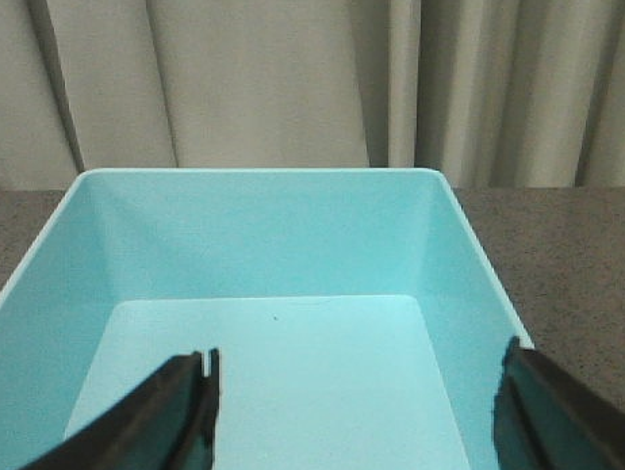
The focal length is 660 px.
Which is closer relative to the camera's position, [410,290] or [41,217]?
[410,290]

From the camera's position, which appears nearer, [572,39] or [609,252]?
[609,252]

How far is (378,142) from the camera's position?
66.8 cm

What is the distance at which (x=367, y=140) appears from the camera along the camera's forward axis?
0.665 meters

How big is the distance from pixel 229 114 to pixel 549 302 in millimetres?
336

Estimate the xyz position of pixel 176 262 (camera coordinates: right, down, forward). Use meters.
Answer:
(-0.095, 0.019, 0.472)

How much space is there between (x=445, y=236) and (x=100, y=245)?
0.228 meters

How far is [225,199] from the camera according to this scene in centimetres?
45.1

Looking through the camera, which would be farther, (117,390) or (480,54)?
(480,54)

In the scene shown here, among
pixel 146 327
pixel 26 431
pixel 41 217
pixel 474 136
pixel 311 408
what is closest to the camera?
pixel 26 431

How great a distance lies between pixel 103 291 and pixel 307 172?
0.158 meters

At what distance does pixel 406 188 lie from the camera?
0.449 meters

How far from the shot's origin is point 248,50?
601 mm

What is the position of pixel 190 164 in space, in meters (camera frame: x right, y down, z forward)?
(-0.120, -0.069, 0.664)

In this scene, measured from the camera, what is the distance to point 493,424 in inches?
4.56

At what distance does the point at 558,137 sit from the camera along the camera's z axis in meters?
0.659

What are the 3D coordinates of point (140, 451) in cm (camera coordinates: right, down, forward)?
(-2.2, 2.8, 8.7)

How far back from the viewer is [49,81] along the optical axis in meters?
0.605

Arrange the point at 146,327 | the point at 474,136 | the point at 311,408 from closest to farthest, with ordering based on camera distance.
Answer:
the point at 311,408
the point at 146,327
the point at 474,136

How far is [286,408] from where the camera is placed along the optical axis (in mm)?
391

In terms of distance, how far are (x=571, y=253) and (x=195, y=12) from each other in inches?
15.20

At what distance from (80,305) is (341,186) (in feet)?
0.590

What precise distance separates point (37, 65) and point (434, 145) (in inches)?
14.93
